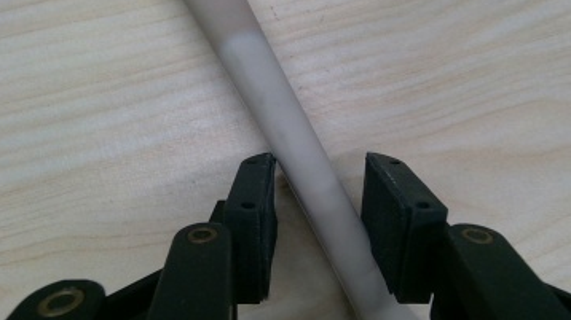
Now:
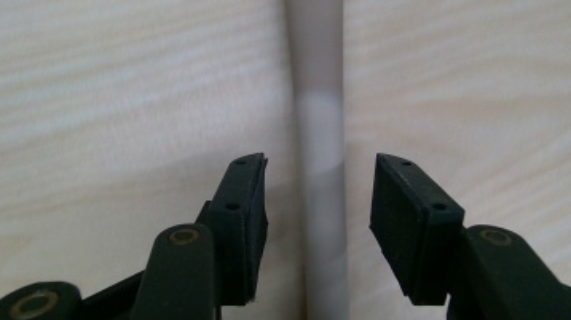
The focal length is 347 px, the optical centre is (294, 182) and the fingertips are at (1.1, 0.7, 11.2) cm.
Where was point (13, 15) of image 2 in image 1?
[14, 56]
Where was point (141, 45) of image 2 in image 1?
[137, 87]
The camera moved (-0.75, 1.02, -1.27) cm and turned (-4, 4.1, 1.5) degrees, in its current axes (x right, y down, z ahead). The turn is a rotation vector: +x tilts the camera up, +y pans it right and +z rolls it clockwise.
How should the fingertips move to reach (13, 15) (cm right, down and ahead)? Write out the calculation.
In image 1: (14, 56)
Lens distortion: small
Corrected for the turn = (14, 56) rotated by (4, -4.1, -1.5) degrees = (-43, 27)
Shift in x = -43 - 13 = -56 px
Pixels from centre = -43 - 294 = -337 px
Depth = (focal length × move right - pixels from centre × move ahead) / shift = (347 × (-0.75) - (-337) × (-1.27)) / (-56) = (-260.25 - 427.99) / (-56) = -688.24 / (-56) = 12.3 cm
Right of the camera ≈ -10.1 cm
Down from the camera ≈ -6.0 cm
From the fingertips = (right, down, depth) - fingertips = (-10.1, -6.0, 12.3) - (1.1, 0.7, 11.2) = (-11.2, -6.7, 1.1) cm
Between the fingers? no
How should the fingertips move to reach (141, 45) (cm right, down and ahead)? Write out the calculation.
In image 1: (137, 87)
Lens distortion: small
Corrected for the turn = (137, 87) rotated by (4, -4.1, -1.5) degrees = (99, 61)
Shift in x = 99 - 141 = -42 px
Pixels from centre = 99 - 294 = -195 px
Depth = (focal length × move right - pixels from centre × move ahead) / shift = (347 × (-0.75) - (-195) × (-1.27)) / (-42) = (-260.25 - 247.65) / (-42) = -507.9 / (-42) = 12.1 cm
Right of the camera = (x - centre x) × depth / focal length = (141 - 294) × 12.1 / 347 = -5.3 cm
Down from the camera = (y - centre y) × depth / focal length = (45 - 182) × 12.1 / 347 = -4.8 cm
From the fingertips = (right, down, depth) - fingertips = (-5.3, -4.8, 12.1) - (1.1, 0.7, 11.2) = (-6.4, -5.5, 0.9) cm
Between the fingers? no
